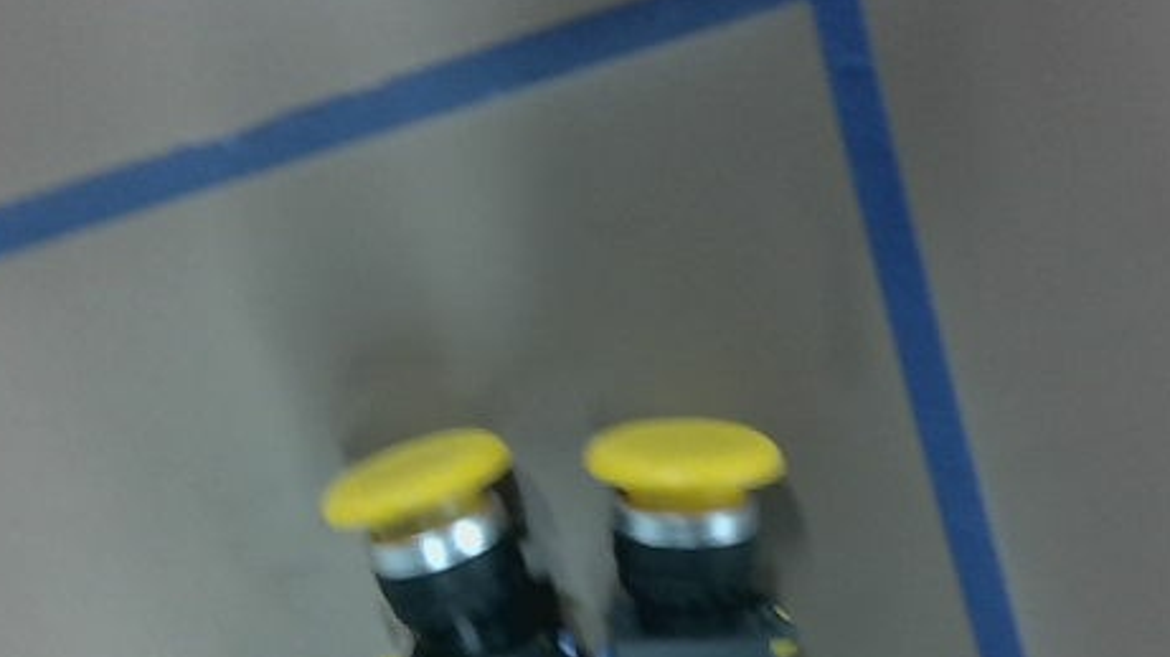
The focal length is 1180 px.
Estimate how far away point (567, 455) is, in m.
0.257
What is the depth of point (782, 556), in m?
0.261
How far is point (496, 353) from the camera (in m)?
0.252
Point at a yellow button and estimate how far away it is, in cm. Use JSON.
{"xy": [683, 465], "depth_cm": 22.7}
